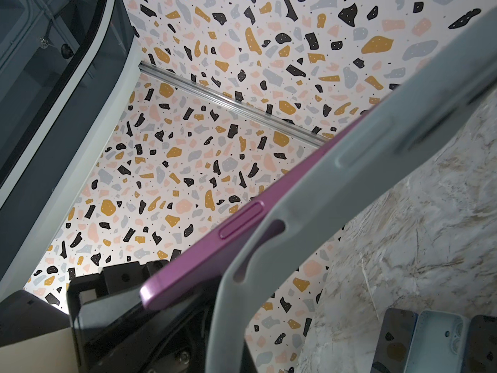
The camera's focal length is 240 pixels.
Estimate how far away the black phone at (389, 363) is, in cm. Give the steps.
Actual size ~ 5.0 cm
Edge pixels: (373, 360), (404, 367)
Size in the image = sqrt((404 - 373)**2 + (367 - 360)**2) = 32 px
Depth = focal length * actual size / size in the image = 240 * 5.0 / 32 = 37.5 cm
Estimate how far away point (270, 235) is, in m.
0.074
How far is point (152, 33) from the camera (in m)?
0.849
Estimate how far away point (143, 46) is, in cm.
92.7
